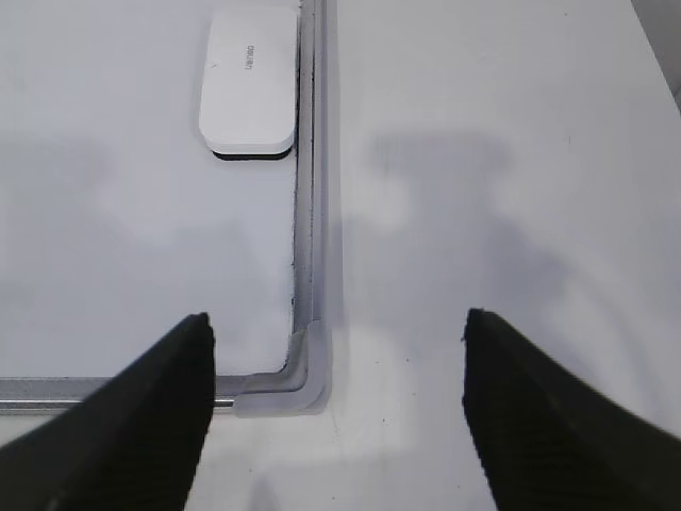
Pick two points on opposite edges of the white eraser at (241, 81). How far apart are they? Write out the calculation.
Actual size ≈ 6.4 cm
Endpoints: (203, 80), (296, 83)
Apparent size = √((296 − 203)² + (83 − 80)²) = 93 px
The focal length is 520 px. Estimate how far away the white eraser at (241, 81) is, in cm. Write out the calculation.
Distance = focal length × actual size ÷ apparent size = 520 × 6.4 ÷ 93 = 35.8 cm
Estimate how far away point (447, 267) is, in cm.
32.7
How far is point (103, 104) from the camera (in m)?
0.381
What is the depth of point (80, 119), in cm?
37.3
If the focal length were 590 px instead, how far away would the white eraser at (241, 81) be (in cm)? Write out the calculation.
Distance = focal length × actual size ÷ apparent size = 590 × 6.4 ÷ 93 = 40.6 cm
